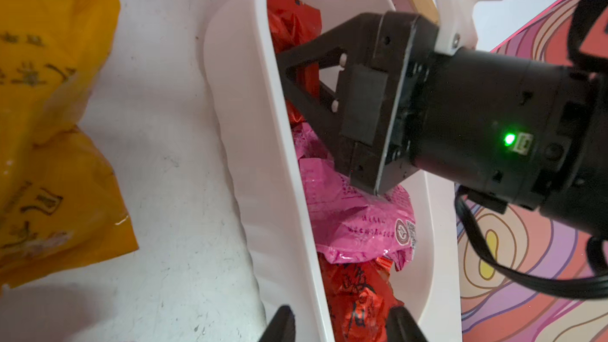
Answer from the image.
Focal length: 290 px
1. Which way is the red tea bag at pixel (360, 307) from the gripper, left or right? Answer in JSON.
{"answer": "right"}
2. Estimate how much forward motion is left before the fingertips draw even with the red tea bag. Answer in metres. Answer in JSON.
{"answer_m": 0.044}
